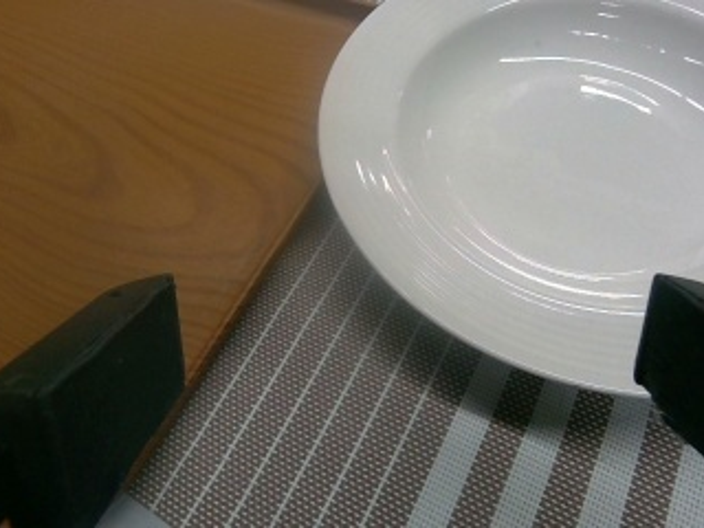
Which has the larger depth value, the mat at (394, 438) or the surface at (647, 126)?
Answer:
the surface at (647, 126)
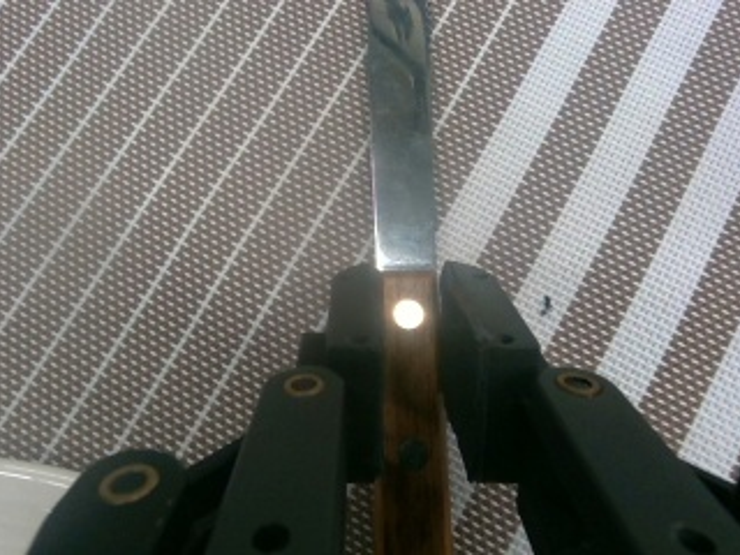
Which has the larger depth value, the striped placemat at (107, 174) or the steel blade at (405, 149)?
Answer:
the striped placemat
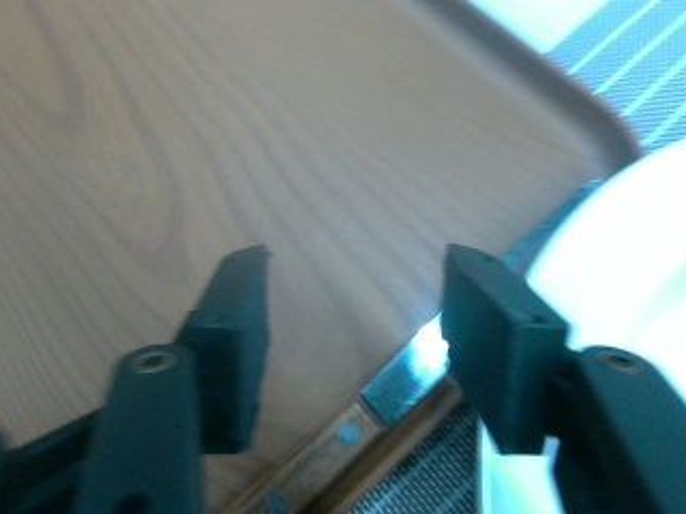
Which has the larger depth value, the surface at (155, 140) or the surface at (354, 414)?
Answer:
the surface at (155, 140)
